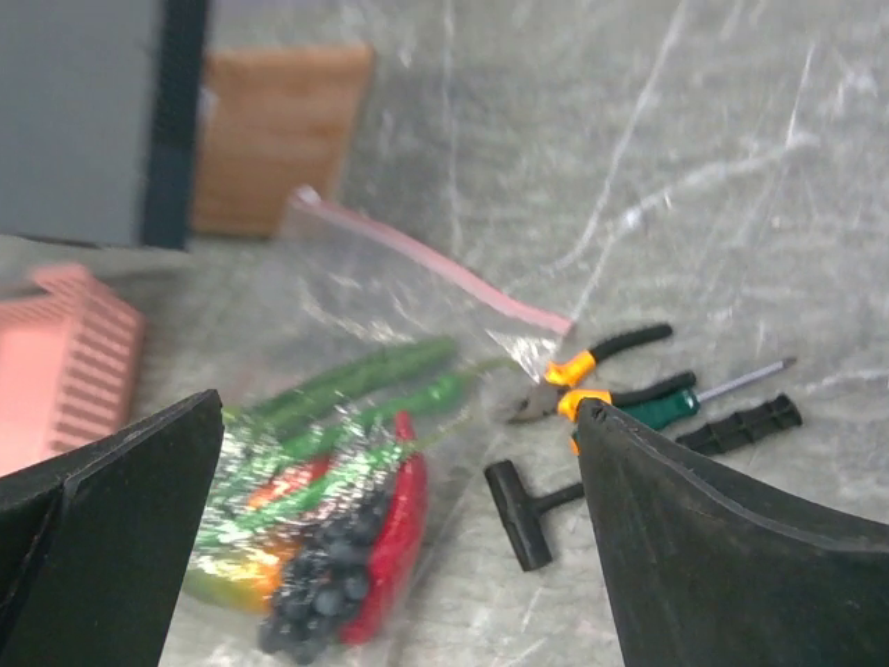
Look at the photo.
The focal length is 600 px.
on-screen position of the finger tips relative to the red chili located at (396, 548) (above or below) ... above
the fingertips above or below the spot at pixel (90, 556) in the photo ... above
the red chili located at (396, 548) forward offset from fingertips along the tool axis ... 0.06 m
